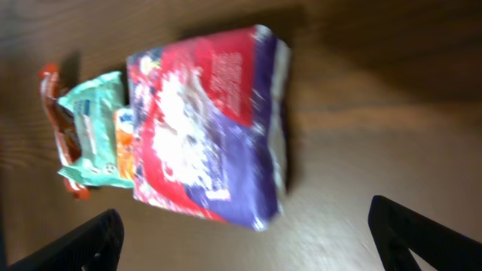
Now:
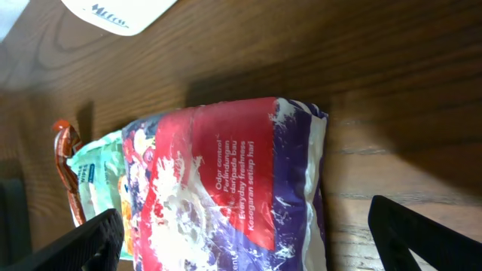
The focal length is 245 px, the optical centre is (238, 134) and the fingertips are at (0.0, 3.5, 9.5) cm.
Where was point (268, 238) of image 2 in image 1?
[248, 118]
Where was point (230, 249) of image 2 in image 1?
[219, 130]
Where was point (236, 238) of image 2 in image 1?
[224, 121]
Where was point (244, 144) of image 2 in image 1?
[233, 55]
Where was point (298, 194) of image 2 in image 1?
[268, 92]
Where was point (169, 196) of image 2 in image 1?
[177, 92]
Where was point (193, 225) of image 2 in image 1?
[195, 112]
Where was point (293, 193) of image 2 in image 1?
[265, 89]
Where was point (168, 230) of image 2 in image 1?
[169, 132]
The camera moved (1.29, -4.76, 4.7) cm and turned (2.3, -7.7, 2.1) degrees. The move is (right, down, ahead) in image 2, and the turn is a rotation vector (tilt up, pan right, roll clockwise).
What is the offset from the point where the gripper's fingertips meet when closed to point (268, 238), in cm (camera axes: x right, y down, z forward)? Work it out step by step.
Match in image 1: (248, 118)
Lens distortion: small
Without the rotation = (248, 118) rotated by (-2.3, 7.7, -2.1) degrees = (281, 127)
Disparity in y = 127 - 238 = -111 px
Pixels from centre = 127 - 134 = -7 px
Depth = (focal length * move down - pixels from centre * move ahead) / disparity = (245 * (-4.76) - (-7) * 4.7) / (-111) = (-1166.2 - (-32.9)) / (-111) = -1133.3 / (-111) = 10.2 cm
Right of the camera = (x - centre x) * depth / focal length = (268 - 238) * 10.2 / 245 = 1.2 cm
Down from the camera = (y - centre y) * depth / focal length = (238 - 134) * 10.2 / 245 = 4.3 cm
From the fingertips = (right, down, depth) - fingertips = (1.2, 4.3, 10.2) - (0.0, 3.5, 9.5) = (1.2, 0.8, 0.7) cm
Would closing now pinch that exact spot? maybe
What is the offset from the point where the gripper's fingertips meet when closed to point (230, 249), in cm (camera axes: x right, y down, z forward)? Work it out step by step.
Match in image 1: (219, 130)
Lens distortion: small
Without the rotation = (219, 130) rotated by (-2.3, 7.7, -2.1) degrees = (252, 140)
Disparity in y = 140 - 249 = -109 px
Pixels from centre = 140 - 134 = 6 px
Depth = (focal length * move down - pixels from centre * move ahead) / disparity = (245 * (-4.76) - 6 * 4.7) / (-109) = (-1166.2 - 28.2) / (-109) = -1194.4 / (-109) = 11.0 cm
Right of the camera = (x - centre x) * depth / focal length = (230 - 238) * 11.0 / 245 = -0.4 cm
Down from the camera = (y - centre y) * depth / focal length = (249 - 134) * 11.0 / 245 = 5.2 cm
From the fingertips = (right, down, depth) - fingertips = (-0.4, 5.2, 11.0) - (0.0, 3.5, 9.5) = (-0.4, 1.7, 1.5) cm
Would closing now pinch that exact spot? no
